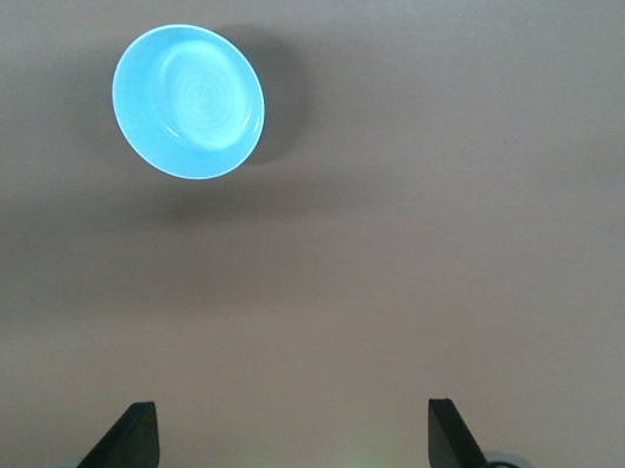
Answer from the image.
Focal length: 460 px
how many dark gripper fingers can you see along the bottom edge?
there are two dark gripper fingers.
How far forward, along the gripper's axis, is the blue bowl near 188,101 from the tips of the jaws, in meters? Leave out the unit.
0.259
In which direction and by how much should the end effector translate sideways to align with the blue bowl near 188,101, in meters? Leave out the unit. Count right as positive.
-0.106
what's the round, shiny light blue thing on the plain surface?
it's a light blue bowl.
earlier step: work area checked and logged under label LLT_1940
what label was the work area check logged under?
LLT_1940
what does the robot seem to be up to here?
it looks like the open gripper may be getting ready to pick up a bowl, though the photo alone doesn't confirm it.
